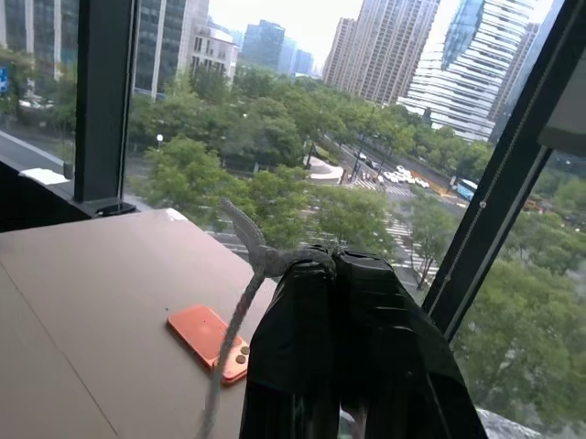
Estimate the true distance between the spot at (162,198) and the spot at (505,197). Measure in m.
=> approximately 0.939 m
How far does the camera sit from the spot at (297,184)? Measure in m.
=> approximately 0.972 m
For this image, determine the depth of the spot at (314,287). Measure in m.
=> approximately 0.076 m
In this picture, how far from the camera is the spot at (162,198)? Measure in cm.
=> approximately 115.4 cm
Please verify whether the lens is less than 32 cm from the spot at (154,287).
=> no
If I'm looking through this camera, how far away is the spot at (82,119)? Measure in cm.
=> approximately 99.2 cm
